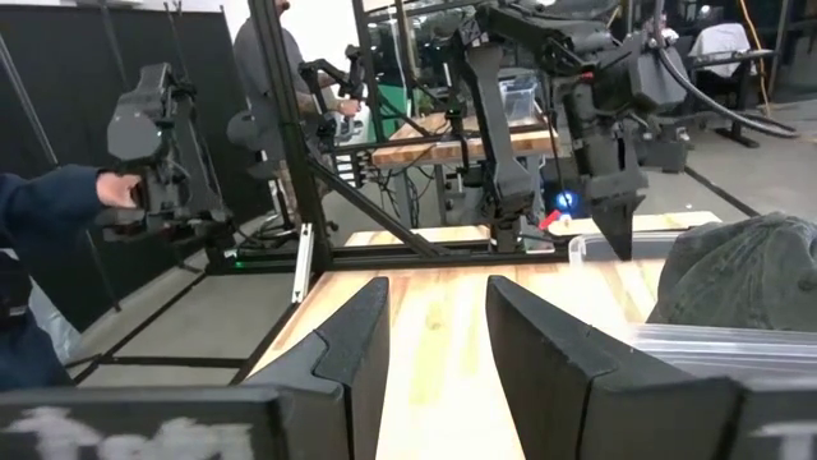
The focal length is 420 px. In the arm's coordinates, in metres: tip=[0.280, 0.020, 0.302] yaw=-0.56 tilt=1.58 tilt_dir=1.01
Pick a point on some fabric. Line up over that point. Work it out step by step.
Fabric: pixel (738, 275)
Spot straight below the gripper: below the image
Offset right in the image ~ 0.247 m
Offset up in the image ~ 0.210 m
Image right, in the arm's axes = (cos(yaw), sin(yaw)) = (cos(-0.56), sin(-0.56)) = (0.847, -0.531)
Image up, in the arm's axes = (-sin(yaw), cos(yaw)) = (0.531, 0.847)
Move = offset right * image right + offset up * image up = 0.247 * (0.847, -0.531) + 0.210 * (0.531, 0.847) = (0.321, 0.047) m
New position = tip + move = (0.280, 0.020) + (0.321, 0.047) = (0.601, 0.067) m
Distance to move = sqrt(0.321**2 + 0.047**2) = 0.324 m
Lined up before the move (within 0.02 m)? 0.324 >= 0.02, so no
